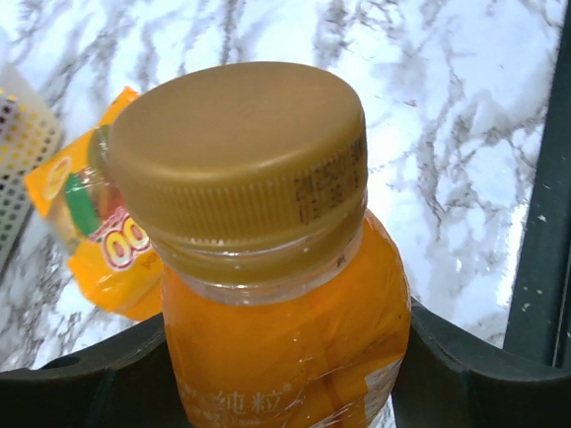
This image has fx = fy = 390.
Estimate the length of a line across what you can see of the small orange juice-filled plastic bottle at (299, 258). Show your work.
Real size ≈ 5.0 cm
Endpoints: (164, 301), (385, 232)
Apparent size = √((385 - 164)² + (301 - 232)²) = 232 px
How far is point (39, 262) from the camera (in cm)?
37.5
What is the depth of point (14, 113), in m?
0.340
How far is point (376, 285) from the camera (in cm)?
8.1
